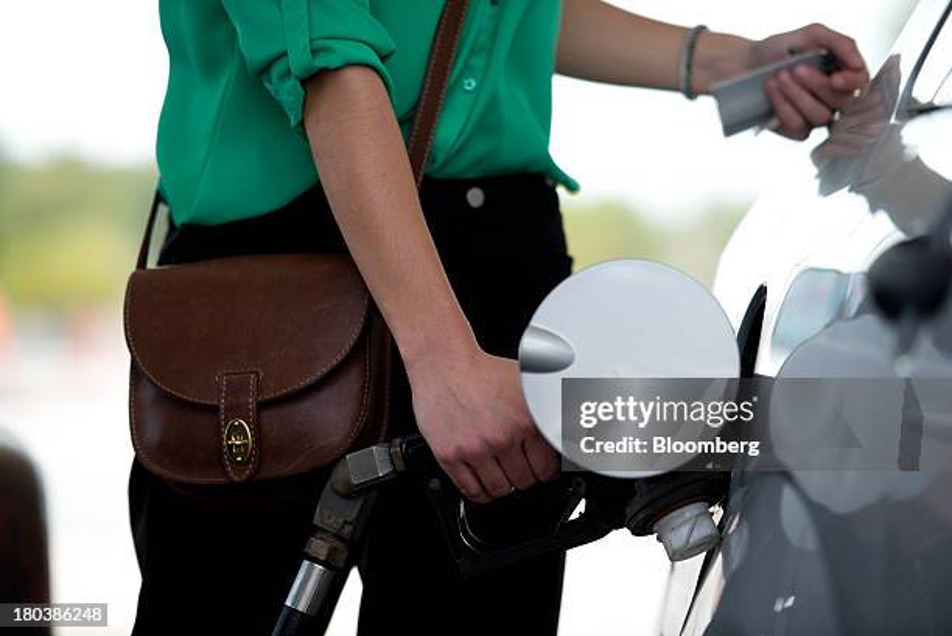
Input: What does the handbag flap measure lengthwise (feet)?
Output: 0.6 ft
Input: Tell me the distance between the camera and the handbag flap. I need it in feet.
Output: 5.8 ft
